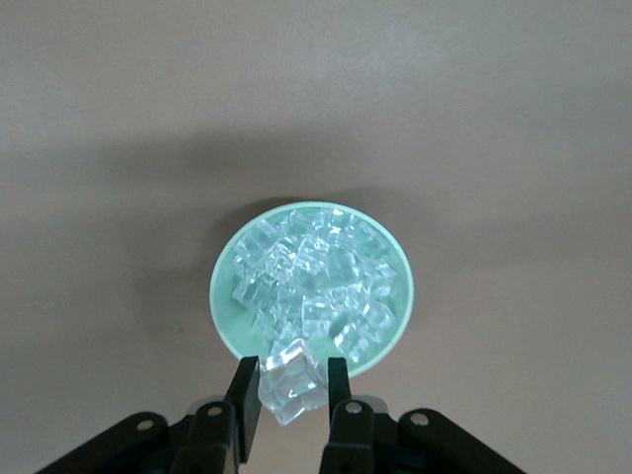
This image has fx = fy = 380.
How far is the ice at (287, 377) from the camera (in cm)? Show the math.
Real span ~ 2.7 cm
Endpoints: (274, 355), (308, 410)
Span in pixels = sqrt((308 - 274)**2 + (410 - 355)**2) = 65 px
Distance from the camera = focal length * real span / span in pixels = 380 * 2.7 / 65 = 15.8 cm
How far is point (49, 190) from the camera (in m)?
0.27
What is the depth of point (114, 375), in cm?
32.2
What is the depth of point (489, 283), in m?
0.31
